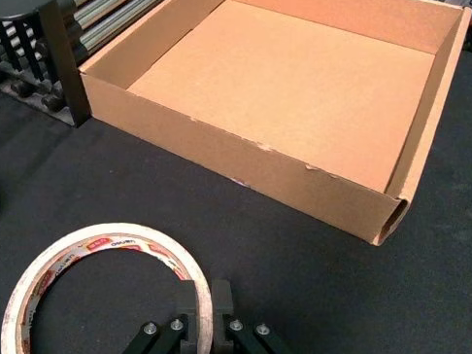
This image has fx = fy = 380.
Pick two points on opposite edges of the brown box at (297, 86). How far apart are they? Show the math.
Real size ~ 19.9 cm
Edges: (126, 30), (434, 131)
Size in pixels = sqrt((434 - 126)**2 + (131 - 30)**2) = 324 px
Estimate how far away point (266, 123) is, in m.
0.258
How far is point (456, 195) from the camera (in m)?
0.215
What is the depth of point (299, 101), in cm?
27.0
